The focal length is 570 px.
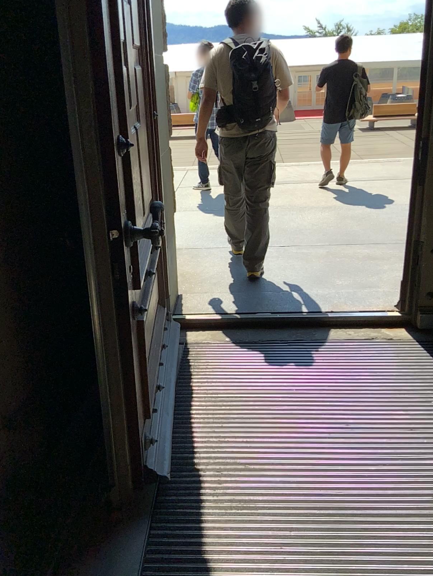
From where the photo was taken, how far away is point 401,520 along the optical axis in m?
1.90

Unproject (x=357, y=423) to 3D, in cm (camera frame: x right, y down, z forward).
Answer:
(58, 56, 239)

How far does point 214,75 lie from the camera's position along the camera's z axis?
365 centimetres

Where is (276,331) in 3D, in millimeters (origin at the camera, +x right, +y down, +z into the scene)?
(332, 240, 3172)

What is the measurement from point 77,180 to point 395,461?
153 cm

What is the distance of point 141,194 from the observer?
5.92 feet

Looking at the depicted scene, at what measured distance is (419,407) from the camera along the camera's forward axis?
98.0 inches

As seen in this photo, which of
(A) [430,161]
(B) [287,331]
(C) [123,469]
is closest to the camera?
(C) [123,469]

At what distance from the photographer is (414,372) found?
2.76 m

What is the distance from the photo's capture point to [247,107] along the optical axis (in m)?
3.61

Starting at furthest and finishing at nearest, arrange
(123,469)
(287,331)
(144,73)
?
(287,331)
(123,469)
(144,73)

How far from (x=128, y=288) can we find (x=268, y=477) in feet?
2.89

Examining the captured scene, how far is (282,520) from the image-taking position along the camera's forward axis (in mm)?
1908

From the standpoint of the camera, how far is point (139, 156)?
174 centimetres

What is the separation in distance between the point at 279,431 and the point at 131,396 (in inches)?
29.5

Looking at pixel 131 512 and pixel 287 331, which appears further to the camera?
pixel 287 331

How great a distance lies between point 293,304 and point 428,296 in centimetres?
75

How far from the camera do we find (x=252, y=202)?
3905mm

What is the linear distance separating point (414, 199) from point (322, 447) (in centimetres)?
148

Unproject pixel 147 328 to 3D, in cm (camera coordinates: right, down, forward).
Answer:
(-24, 14, 198)

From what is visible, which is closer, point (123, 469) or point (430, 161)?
point (123, 469)

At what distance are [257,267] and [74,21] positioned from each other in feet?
8.75
